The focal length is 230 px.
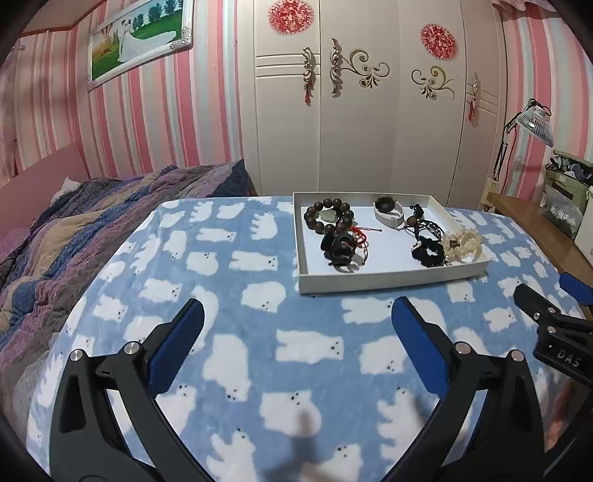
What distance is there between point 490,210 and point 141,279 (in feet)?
4.891

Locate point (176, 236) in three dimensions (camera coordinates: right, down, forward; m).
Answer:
(-0.227, -0.001, 0.391)

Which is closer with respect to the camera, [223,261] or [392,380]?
[392,380]

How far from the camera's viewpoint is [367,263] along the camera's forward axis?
33.8 cm

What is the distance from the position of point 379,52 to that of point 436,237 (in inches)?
38.04

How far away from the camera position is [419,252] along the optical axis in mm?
337

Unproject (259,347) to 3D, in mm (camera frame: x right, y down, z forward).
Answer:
(-41, 122, 228)

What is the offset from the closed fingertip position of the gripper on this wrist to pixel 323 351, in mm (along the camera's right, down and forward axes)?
(30, 90, 95)

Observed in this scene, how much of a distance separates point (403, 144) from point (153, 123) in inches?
75.86

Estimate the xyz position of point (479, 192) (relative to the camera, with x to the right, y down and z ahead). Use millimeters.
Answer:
(1174, -281, 1109)

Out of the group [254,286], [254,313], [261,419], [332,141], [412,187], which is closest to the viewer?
[261,419]

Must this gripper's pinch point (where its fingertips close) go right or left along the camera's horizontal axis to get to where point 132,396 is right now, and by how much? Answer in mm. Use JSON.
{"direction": "left", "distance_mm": 47}

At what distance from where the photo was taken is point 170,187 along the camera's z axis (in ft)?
3.788

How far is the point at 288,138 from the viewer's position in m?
1.069

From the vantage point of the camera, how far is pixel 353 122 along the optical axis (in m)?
0.996

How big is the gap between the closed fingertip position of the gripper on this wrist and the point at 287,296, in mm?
166

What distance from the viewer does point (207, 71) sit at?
130.7 cm

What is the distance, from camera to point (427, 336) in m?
0.073

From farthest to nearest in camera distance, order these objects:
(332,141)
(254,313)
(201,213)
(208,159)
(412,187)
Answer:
(208,159) > (412,187) > (332,141) > (201,213) > (254,313)

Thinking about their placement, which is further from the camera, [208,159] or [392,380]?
[208,159]

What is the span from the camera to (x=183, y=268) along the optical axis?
1.058 ft

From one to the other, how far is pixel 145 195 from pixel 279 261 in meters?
1.161

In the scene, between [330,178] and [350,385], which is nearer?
[350,385]

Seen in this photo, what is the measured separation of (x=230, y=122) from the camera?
61.16 inches

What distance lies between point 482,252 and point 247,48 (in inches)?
46.93

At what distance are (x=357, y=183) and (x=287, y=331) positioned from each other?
106.6 cm

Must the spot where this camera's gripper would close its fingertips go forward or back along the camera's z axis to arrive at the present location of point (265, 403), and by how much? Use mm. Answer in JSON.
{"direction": "forward", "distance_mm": 45}
